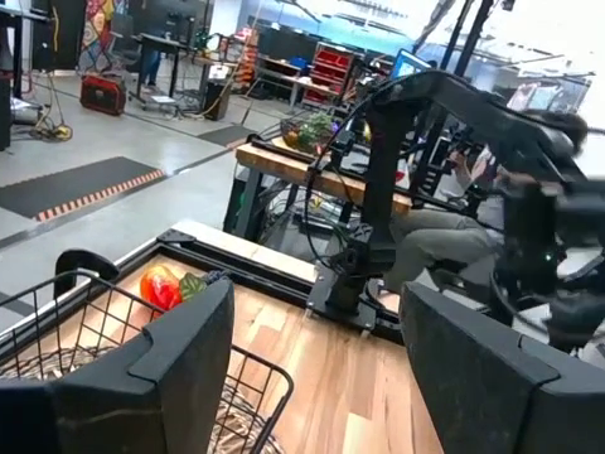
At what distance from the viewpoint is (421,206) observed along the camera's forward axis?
1747mm

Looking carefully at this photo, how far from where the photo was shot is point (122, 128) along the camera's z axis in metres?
4.317

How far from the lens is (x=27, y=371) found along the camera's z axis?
45.1 centimetres

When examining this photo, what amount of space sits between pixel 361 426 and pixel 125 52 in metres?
5.440

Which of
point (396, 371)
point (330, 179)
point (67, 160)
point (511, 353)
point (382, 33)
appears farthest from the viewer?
point (382, 33)

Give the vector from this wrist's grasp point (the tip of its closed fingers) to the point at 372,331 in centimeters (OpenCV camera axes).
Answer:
(11.7, 16.4, 61.6)

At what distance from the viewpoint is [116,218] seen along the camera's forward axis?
252.5cm

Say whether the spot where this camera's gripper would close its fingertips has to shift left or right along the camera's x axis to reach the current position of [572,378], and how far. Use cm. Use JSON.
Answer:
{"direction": "right", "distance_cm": 3.3}

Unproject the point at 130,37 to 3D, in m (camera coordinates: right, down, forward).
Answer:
(-2.072, -2.283, 4.812)

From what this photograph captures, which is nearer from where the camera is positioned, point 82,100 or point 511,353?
point 511,353

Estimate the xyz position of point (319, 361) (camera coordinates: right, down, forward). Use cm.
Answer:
(2.6, 20.7, 62.7)

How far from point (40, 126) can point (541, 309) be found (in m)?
4.185

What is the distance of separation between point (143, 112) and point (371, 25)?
9.747 feet

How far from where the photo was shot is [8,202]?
2.323 meters

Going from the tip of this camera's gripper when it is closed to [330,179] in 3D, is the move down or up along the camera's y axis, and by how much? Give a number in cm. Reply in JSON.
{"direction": "up", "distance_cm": 21.4}

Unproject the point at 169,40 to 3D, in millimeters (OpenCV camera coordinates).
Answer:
(-1627, -2273, 4913)

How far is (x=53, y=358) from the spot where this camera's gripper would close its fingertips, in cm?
50.0

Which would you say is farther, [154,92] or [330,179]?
[154,92]

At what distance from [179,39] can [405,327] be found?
5557 millimetres

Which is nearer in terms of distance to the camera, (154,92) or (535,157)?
(535,157)

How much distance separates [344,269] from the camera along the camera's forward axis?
2.340 feet

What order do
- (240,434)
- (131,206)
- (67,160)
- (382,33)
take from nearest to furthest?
(240,434), (131,206), (67,160), (382,33)

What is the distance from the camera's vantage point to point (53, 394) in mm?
35

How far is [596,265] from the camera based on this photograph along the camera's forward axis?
615 millimetres

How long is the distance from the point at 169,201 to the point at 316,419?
8.816 ft

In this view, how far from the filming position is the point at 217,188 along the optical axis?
349.0 centimetres

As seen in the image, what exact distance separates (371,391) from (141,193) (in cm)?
273.3
